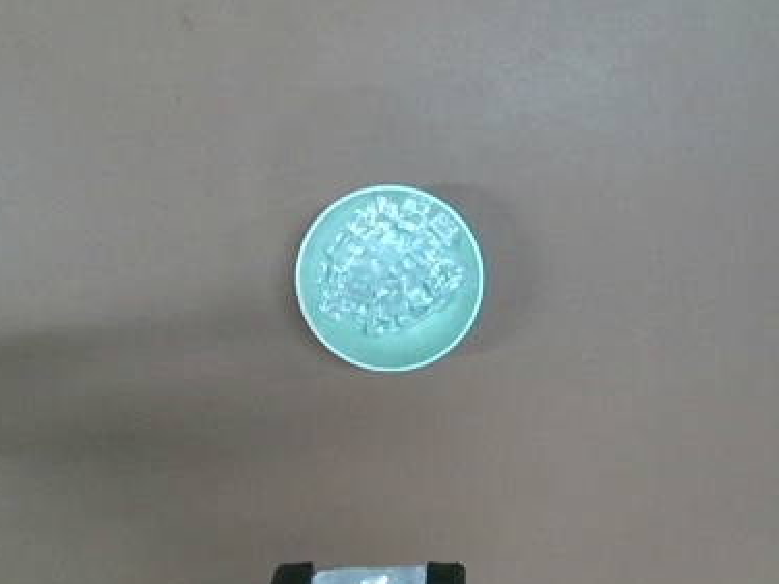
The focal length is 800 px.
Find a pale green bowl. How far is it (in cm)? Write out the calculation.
Location: (413, 348)
Endpoints: (297, 278), (483, 278)
Apparent size = 483 - 297 = 186 px
Actual size ≈ 13.6 cm
Distance = focal length · actual size / apparent size = 800 · 13.6 / 186 = 58.5 cm
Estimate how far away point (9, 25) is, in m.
0.597
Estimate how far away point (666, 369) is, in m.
0.636
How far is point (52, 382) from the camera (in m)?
0.649
